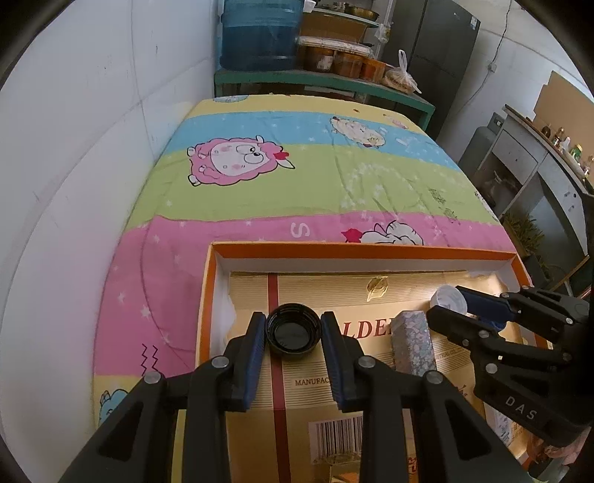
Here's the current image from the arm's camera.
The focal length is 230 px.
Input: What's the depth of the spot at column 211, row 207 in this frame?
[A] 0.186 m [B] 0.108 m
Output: A
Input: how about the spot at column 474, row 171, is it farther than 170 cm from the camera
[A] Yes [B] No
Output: B
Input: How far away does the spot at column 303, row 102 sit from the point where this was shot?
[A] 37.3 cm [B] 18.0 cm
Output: A
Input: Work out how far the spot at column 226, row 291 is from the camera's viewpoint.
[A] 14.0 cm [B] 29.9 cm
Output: A
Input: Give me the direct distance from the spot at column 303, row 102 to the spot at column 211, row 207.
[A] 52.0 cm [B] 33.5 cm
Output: B
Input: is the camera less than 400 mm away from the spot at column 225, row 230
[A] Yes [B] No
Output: A
